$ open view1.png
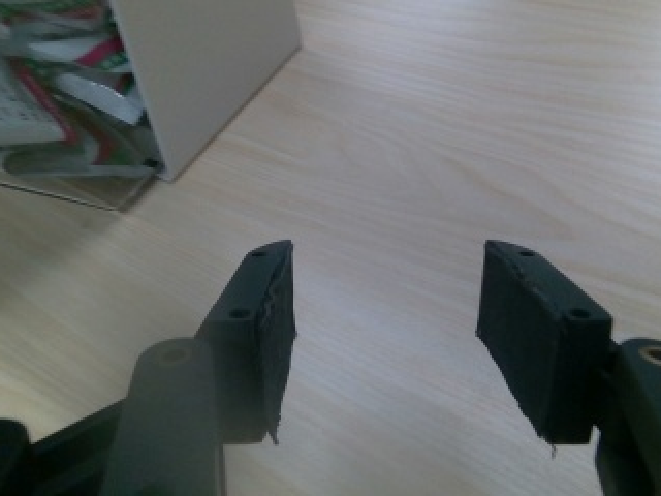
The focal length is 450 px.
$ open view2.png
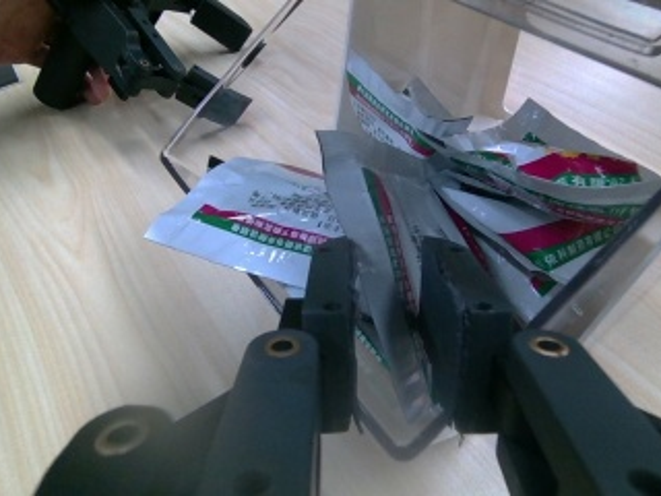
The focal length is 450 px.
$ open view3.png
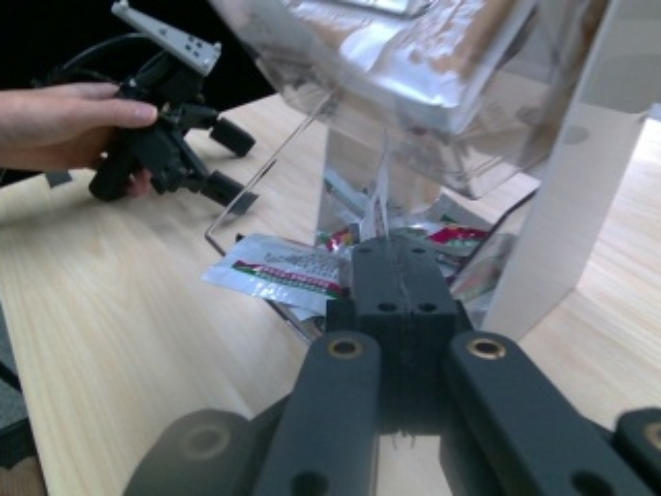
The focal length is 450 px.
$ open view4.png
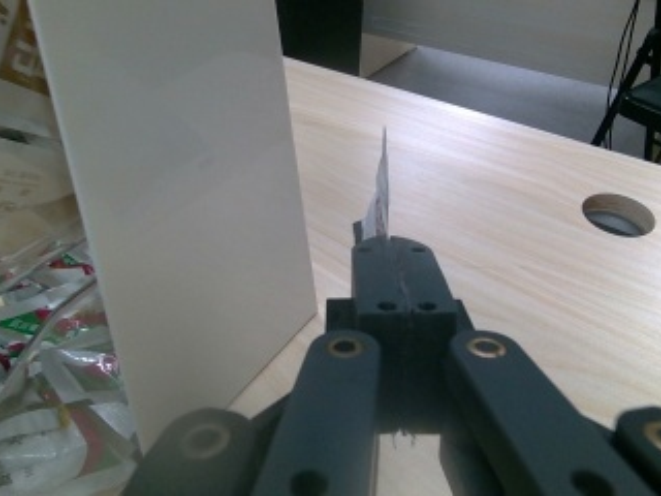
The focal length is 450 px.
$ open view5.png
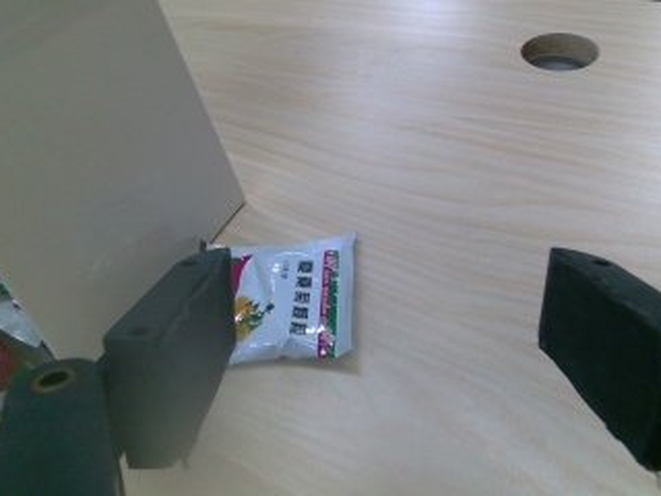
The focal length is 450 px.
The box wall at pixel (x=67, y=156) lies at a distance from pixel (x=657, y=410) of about 18 cm.
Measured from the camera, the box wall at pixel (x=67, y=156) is 16 cm away.
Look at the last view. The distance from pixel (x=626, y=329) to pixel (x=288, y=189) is 21 cm.
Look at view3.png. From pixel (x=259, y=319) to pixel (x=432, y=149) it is 19 cm.
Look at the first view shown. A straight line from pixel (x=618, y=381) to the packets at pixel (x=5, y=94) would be 22 cm long.
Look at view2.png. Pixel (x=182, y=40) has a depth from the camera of 37 cm.
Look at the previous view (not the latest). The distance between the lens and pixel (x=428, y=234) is 33 cm.
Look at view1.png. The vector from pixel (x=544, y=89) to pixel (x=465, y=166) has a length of 7 cm.
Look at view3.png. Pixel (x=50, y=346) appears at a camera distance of 30 cm.
